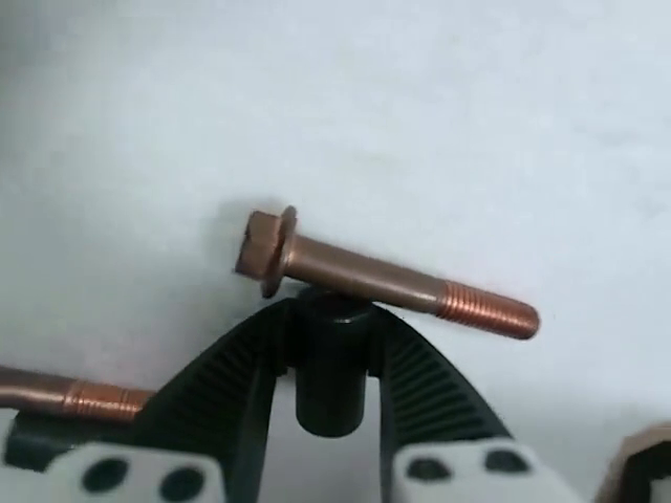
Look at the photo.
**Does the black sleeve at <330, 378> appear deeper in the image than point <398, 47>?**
Yes

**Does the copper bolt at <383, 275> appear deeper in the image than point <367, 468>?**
No

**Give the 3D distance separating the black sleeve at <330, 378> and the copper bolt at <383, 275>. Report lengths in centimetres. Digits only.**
3

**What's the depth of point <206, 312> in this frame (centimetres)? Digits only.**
12

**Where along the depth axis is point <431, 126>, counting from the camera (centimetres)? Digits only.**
10

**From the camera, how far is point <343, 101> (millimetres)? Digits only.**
98

